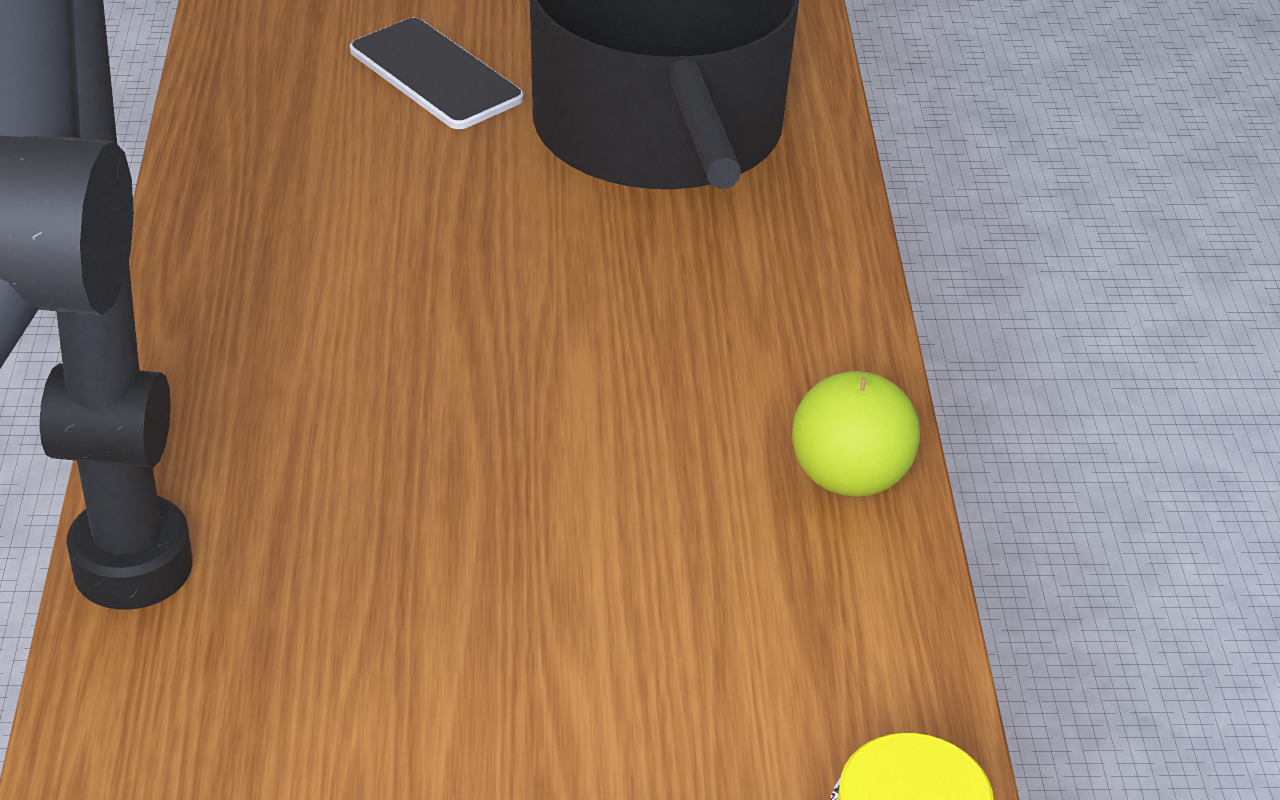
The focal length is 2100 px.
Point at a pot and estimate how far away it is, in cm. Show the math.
Pixel: (643, 96)
Endpoints: (532, 94), (786, 94)
Span in pixels = 786 - 532 = 254 px
Real span ~ 18.9 cm
Distance = focal length * real span / span in pixels = 2100 * 18.9 / 254 = 156.3 cm
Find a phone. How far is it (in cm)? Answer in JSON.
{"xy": [436, 73], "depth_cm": 163.9}
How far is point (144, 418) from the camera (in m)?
1.135
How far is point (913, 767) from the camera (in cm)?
102.9
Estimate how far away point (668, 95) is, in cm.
149.3
